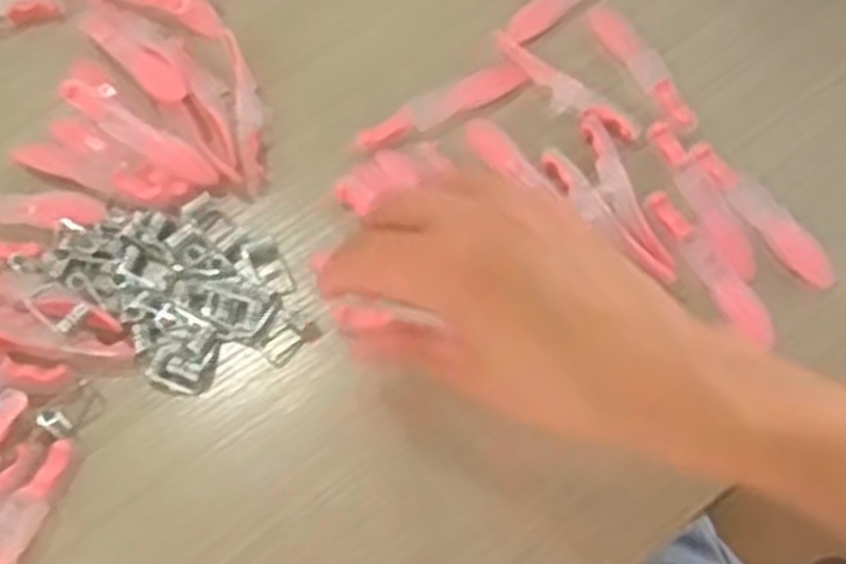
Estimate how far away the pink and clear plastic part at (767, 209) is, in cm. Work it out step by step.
Edge pixels: (692, 147), (831, 286)
True size: about 7.9 cm
Size in pixels = sqrt((831 - 692)^2 + (286 - 147)^2) = 197 px
Focal length: about 1000 px
Depth = focal length * true size / size in pixels = 1000 * 7.9 / 197 = 40.1 cm
